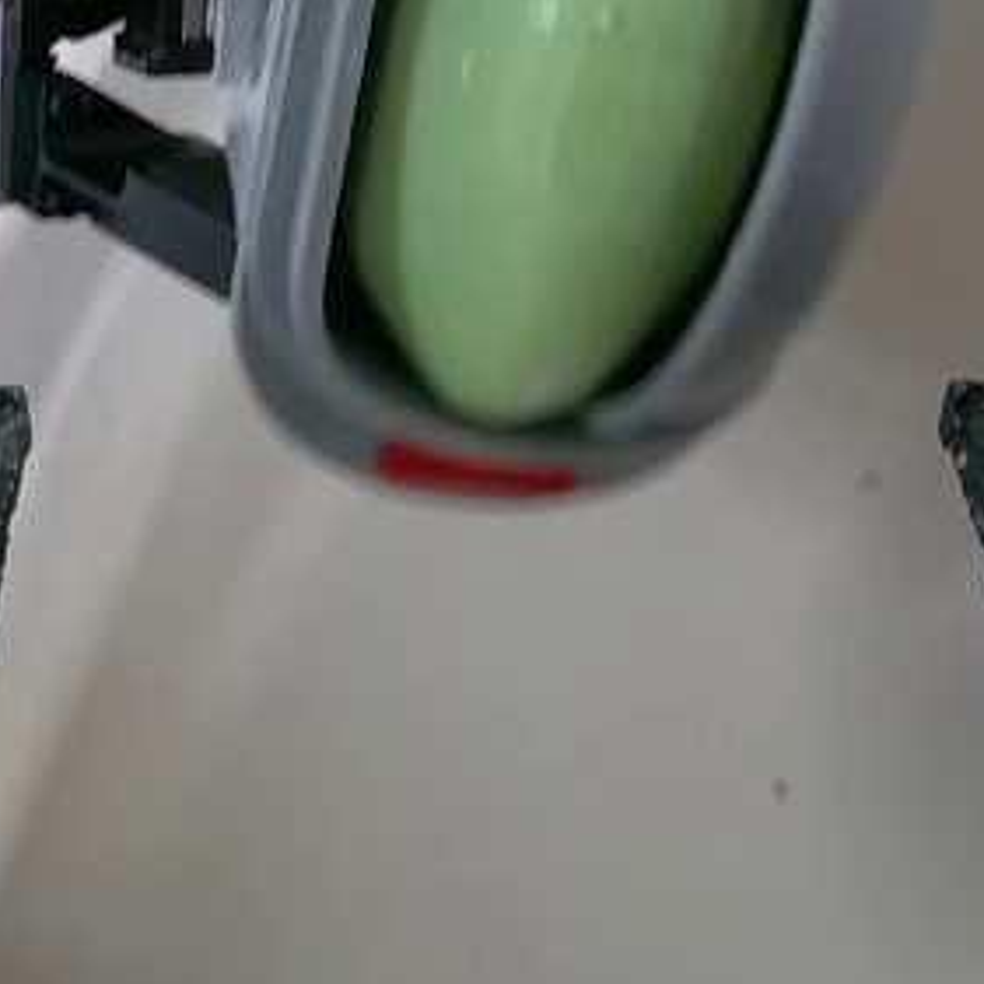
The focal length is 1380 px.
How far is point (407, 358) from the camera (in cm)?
8.6
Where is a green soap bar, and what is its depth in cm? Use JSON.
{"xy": [586, 15], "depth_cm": 7.1}
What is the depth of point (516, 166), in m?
0.075
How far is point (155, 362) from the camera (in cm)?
28.7
